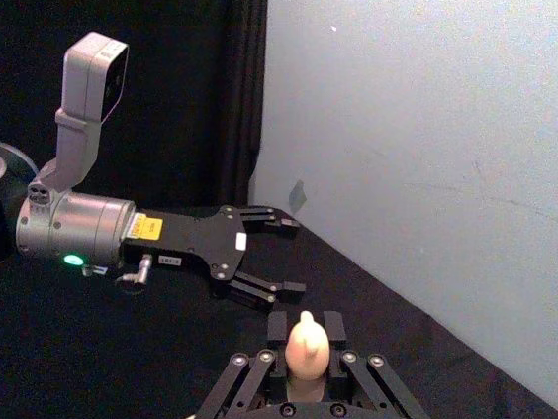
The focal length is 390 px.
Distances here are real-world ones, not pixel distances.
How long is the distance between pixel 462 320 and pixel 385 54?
1.260 ft

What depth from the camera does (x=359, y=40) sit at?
2.033 feet

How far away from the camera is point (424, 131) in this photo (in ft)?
1.682

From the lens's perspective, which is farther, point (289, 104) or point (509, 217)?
point (289, 104)

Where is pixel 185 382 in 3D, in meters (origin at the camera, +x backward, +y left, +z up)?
(-0.353, 0.084, -0.155)

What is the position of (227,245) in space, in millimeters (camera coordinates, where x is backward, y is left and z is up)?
(-326, 43, -30)

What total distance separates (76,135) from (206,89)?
72.0 cm

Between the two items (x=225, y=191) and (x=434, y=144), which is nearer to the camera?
(x=434, y=144)

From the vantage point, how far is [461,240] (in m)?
0.471

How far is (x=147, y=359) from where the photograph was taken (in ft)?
1.236

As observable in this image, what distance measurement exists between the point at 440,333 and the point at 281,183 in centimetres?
49.6

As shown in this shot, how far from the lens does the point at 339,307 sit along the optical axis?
20.02 inches

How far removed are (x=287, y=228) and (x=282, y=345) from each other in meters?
0.232

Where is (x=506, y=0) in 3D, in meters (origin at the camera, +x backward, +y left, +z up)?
(-0.405, -0.244, 0.225)

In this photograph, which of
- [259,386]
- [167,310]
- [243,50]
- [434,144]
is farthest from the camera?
[243,50]

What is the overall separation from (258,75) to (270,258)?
1.621 feet

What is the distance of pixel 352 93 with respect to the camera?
0.642 m

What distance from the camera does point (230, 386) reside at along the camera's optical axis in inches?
4.64

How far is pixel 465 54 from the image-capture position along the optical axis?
451mm

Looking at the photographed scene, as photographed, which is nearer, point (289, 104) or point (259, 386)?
point (259, 386)

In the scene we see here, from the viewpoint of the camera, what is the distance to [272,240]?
70.4 centimetres

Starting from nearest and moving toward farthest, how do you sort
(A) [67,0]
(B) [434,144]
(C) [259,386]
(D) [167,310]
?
(C) [259,386]
(D) [167,310]
(B) [434,144]
(A) [67,0]

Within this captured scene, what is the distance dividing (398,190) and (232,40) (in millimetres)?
579
